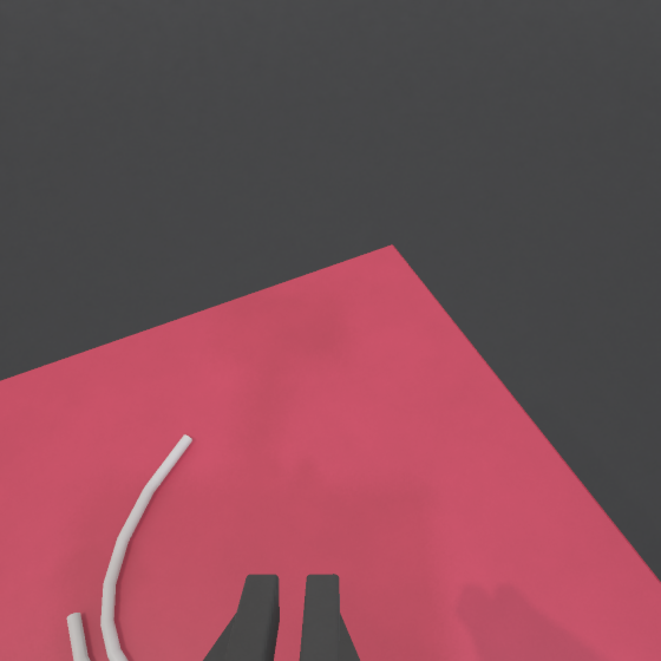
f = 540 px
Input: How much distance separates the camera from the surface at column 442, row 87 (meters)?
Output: 2.38 m from the camera.
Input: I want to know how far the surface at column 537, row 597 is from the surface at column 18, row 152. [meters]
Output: It comes to 2.54 m.
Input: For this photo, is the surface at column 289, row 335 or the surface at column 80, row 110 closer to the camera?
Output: The surface at column 289, row 335 sits closer.
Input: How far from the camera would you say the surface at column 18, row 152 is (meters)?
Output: Around 2.22 m.
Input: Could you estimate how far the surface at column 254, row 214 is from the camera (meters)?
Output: That's 1.89 m.
